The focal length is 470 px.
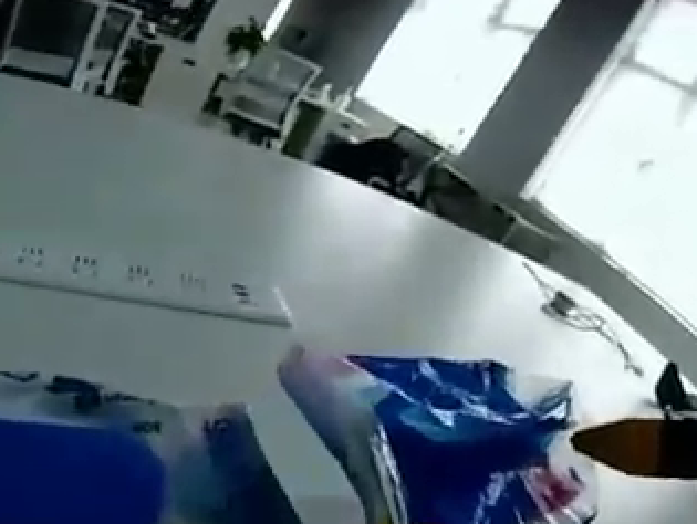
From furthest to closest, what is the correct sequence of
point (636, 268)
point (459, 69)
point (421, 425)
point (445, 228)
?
1. point (459, 69)
2. point (636, 268)
3. point (445, 228)
4. point (421, 425)

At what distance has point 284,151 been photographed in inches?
128.35

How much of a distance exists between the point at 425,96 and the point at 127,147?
3283 millimetres

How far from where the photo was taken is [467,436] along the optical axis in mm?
150

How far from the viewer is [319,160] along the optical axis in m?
2.90

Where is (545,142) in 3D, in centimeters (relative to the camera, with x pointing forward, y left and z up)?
(252.4, -112.5, 73.1)

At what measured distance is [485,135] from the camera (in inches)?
114.44

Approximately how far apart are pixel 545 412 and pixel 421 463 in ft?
0.26

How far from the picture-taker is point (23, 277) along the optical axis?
0.25 metres

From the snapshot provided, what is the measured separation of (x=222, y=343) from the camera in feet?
0.97

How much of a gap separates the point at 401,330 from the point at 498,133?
2.68 metres

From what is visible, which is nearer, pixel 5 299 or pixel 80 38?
pixel 5 299

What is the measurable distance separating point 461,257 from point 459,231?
0.28 meters

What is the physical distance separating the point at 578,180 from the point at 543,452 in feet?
8.23

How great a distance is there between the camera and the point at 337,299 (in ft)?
1.46

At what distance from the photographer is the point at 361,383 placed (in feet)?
0.49

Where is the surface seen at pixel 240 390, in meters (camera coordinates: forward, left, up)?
(0.264, 0.065, -0.074)

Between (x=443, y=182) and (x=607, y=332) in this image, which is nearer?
(x=607, y=332)

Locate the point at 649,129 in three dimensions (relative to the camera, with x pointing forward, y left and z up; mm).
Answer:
(2055, -1553, 768)

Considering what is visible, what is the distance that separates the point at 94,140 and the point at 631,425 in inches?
23.38

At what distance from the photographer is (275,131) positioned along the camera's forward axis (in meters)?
3.04

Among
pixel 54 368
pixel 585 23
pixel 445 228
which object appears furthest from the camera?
pixel 585 23

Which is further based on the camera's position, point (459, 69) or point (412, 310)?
point (459, 69)
